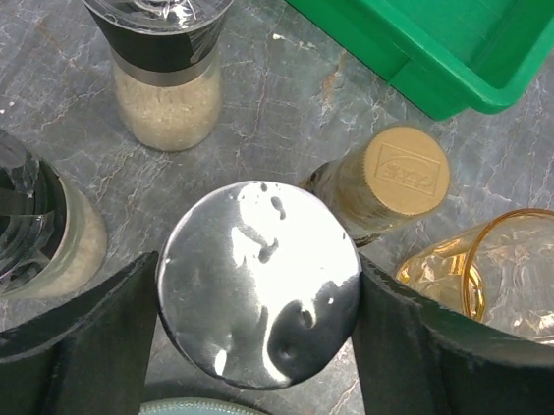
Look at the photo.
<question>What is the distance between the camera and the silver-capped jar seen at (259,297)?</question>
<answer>I'd estimate 113 mm.</answer>
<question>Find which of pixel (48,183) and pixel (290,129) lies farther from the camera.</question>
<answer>Pixel (290,129) lies farther out.</answer>
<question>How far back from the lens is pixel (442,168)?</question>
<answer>I'd say 129 mm.</answer>
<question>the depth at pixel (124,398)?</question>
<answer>Looks like 102 mm.</answer>
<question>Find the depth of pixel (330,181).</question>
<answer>Maybe 150 mm.</answer>
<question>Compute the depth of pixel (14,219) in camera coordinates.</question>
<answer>Maybe 140 mm.</answer>
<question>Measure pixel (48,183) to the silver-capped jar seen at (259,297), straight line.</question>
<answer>Just about 92 mm.</answer>
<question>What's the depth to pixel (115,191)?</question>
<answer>255 mm.</answer>
